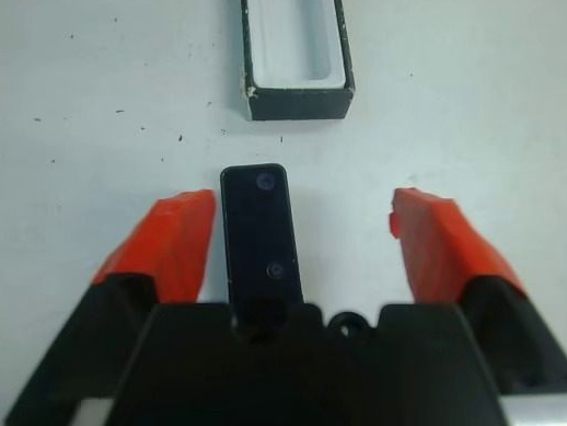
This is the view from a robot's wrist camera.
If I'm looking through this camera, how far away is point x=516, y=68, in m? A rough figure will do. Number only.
0.18
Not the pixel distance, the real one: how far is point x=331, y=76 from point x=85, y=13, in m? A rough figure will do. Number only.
0.13
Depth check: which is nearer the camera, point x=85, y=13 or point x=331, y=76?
point x=331, y=76
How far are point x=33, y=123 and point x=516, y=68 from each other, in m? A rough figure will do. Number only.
0.25
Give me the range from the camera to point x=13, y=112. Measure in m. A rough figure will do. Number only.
0.16
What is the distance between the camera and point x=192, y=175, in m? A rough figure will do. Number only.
0.15
